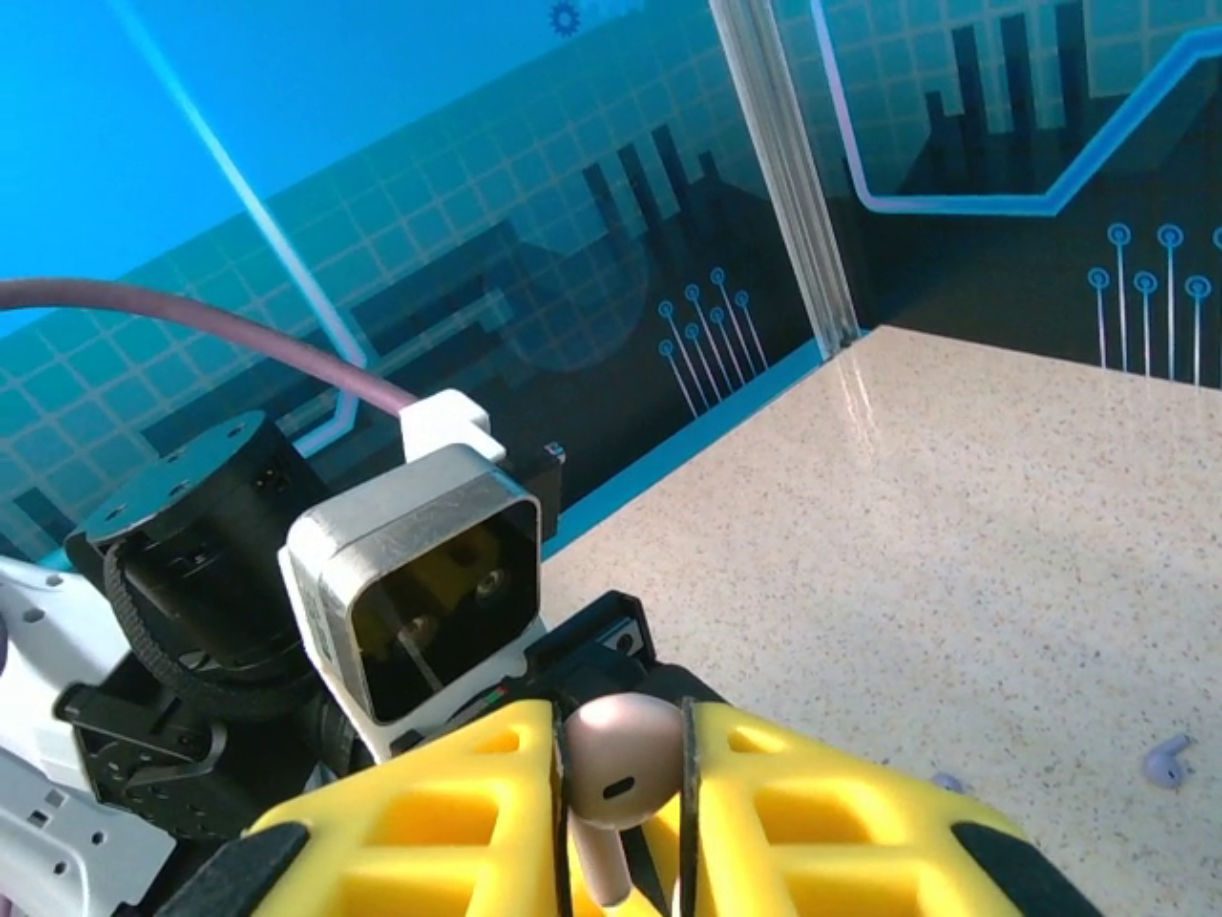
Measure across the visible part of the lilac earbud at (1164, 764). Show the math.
Actual size ~ 2.4 cm
Opposite edges: (1162, 785), (1168, 740)
Size in pixels = sqrt((1168 - 1162)**2 + (785 - 740)**2) = 45 px
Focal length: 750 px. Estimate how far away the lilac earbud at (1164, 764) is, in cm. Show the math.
Depth = focal length * actual size / size in pixels = 750 * 2.4 / 45 = 40.0 cm
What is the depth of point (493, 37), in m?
0.666
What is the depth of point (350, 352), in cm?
70.1
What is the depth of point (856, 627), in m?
0.532
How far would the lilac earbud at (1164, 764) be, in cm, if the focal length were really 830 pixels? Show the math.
Depth = focal length * actual size / size in pixels = 830 * 2.4 / 45 = 44.3 cm
